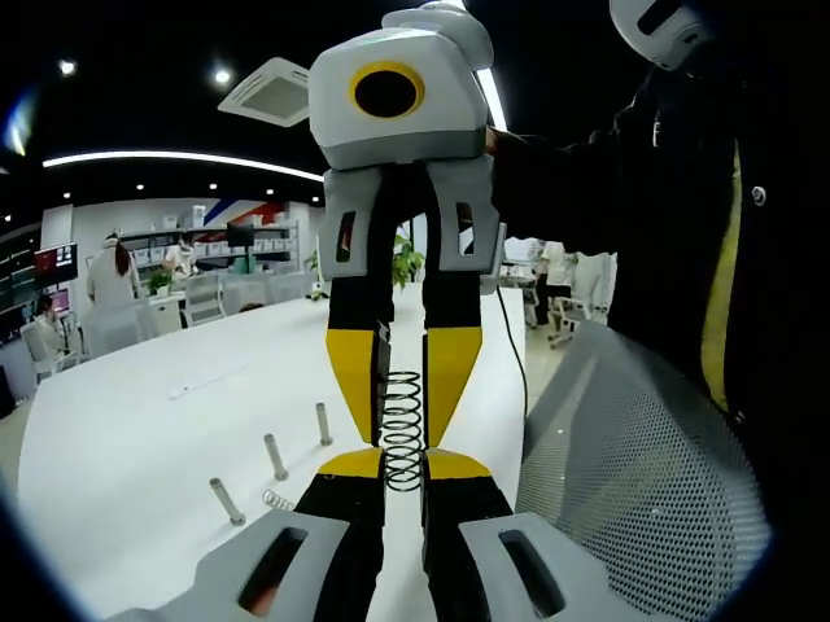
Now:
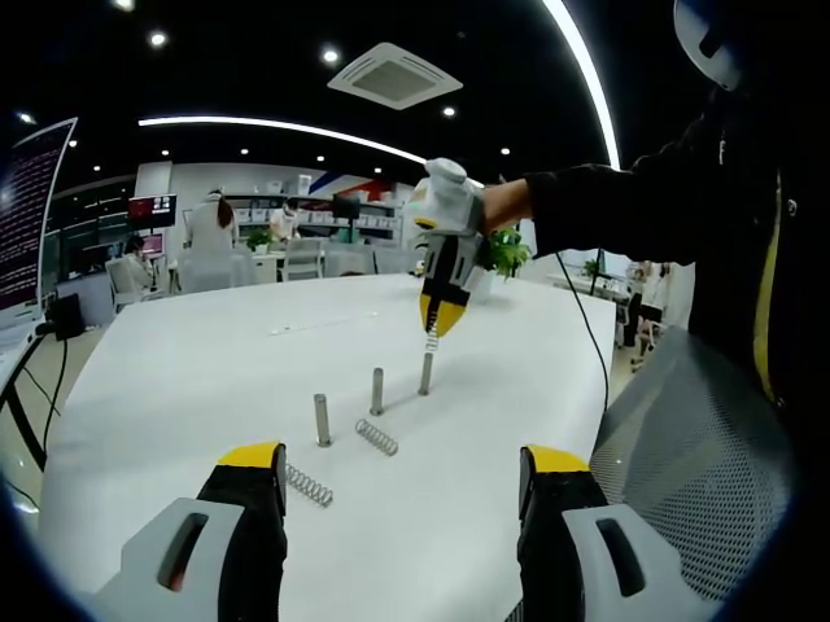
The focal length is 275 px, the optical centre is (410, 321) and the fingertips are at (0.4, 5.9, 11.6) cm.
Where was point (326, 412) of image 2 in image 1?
[226, 494]
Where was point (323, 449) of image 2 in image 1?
[238, 527]
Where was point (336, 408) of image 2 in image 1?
[242, 481]
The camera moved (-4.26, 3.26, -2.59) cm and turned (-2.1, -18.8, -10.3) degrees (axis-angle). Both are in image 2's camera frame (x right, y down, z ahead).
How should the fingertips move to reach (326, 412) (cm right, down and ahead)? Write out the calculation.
In image 1: (226, 494)
Lens distortion: too large to triangulate
Depth by eye ≈ 24.2 cm
Right of the camera ≈ -8.0 cm
Down from the camera ≈ 8.6 cm
From the fingertips = (right, down, depth) - fingertips = (-8.0, 8.6, 24.2) - (0.4, 5.9, 11.6) = (-8.4, 2.7, 12.6) cm
Would the fingertips close on that exact spot? no
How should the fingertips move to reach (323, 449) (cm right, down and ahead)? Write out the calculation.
In image 1: (238, 527)
Lens distortion: too large to triangulate
Depth by eye ≈ 24.6 cm
Right of the camera ≈ -8.7 cm
Down from the camera ≈ 12.8 cm
From the fingertips = (right, down, depth) - fingertips = (-8.7, 12.8, 24.6) - (0.4, 5.9, 11.6) = (-9.1, 6.9, 13.0) cm
Would the fingertips close on that exact spot? no
